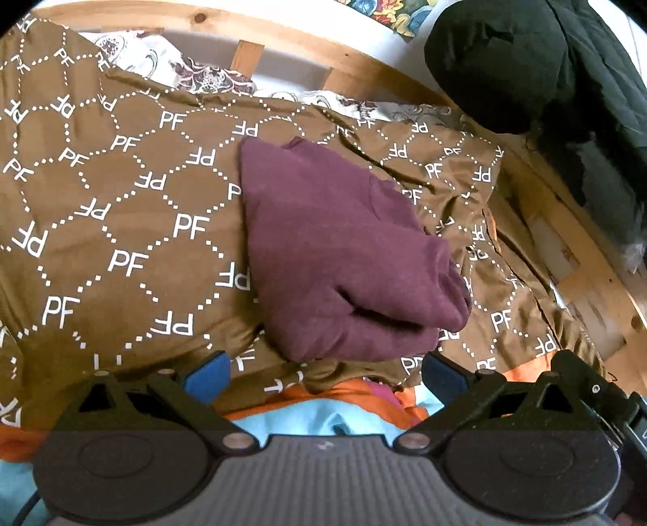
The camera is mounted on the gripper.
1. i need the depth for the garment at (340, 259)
204 mm.
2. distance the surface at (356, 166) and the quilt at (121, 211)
282 mm.
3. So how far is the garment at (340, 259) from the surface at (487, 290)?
266 mm.
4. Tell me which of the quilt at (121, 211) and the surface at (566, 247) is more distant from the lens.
The surface at (566, 247).
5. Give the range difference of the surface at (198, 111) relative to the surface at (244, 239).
45 mm.
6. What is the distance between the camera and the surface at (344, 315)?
205 mm.
